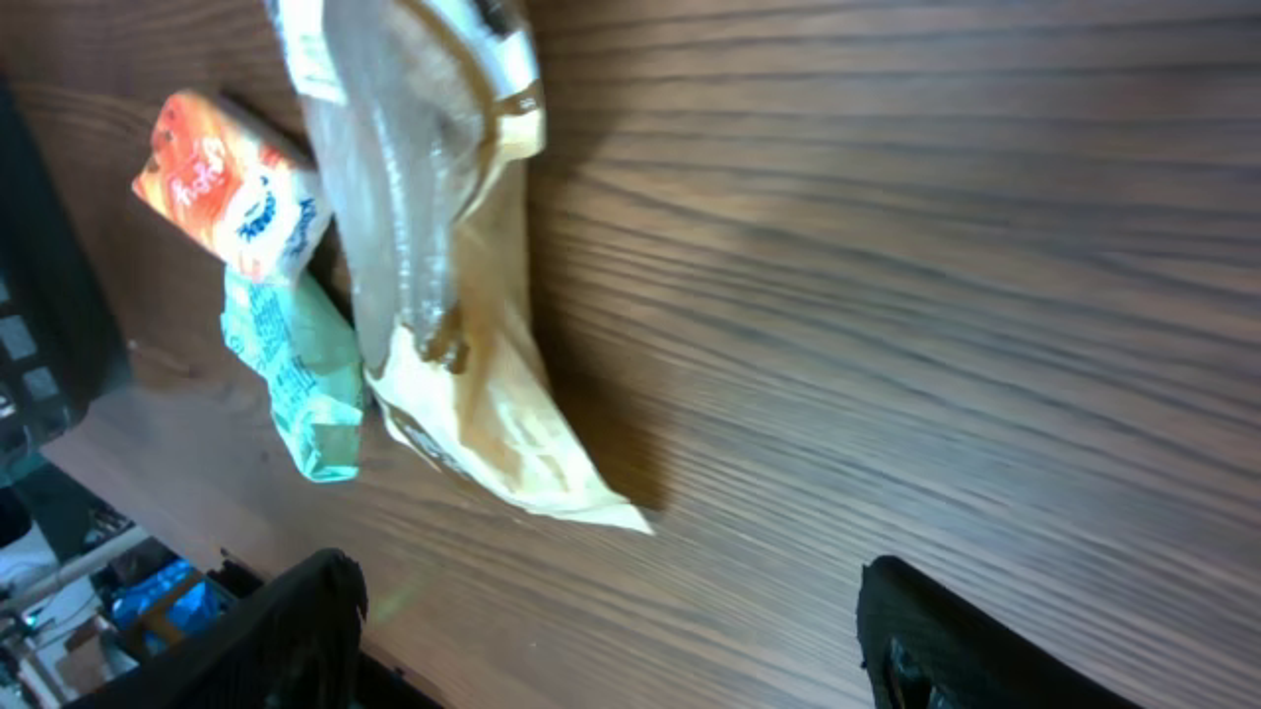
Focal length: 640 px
(1) Down or up: in the picture, where is the teal packet at (286, 331) compared with the small orange packet at (225, 180)? Format: JSON
Solution: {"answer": "down"}
(2) Tell me: right or left, which way does the teal packet at (286, 331) have to move to be centred across the width of the photo? Format: JSON
Solution: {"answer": "right"}
(3) Move the small orange packet at (225, 180), not the camera: which way, horizontally, gets it centred in the image? Format: JSON
Solution: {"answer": "right"}
